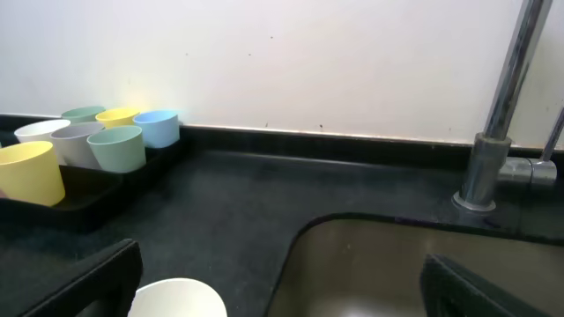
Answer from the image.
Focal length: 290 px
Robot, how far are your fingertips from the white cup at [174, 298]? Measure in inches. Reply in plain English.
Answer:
I'd put it at 7.4 inches.
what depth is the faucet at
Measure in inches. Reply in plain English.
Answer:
It's 14.3 inches away.
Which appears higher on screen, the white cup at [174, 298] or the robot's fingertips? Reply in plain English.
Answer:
In the photo, the robot's fingertips appear higher than the white cup at [174, 298].
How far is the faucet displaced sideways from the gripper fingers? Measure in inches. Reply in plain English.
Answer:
I'd say 9.9 inches to the right.
